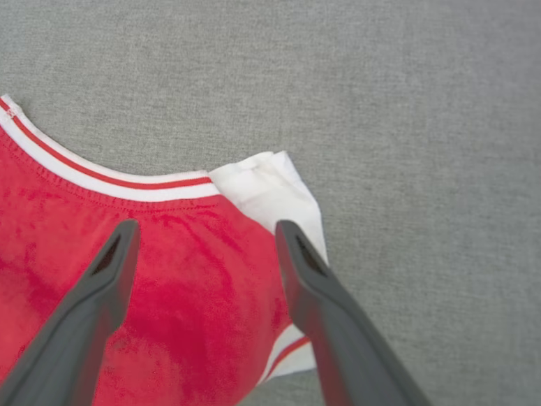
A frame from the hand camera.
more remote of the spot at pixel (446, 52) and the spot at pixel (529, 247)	spot at pixel (446, 52)
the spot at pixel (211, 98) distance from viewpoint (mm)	192
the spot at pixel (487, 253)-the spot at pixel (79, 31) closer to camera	spot at pixel (487, 253)
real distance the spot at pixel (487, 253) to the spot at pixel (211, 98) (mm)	157
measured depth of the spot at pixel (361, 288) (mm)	167
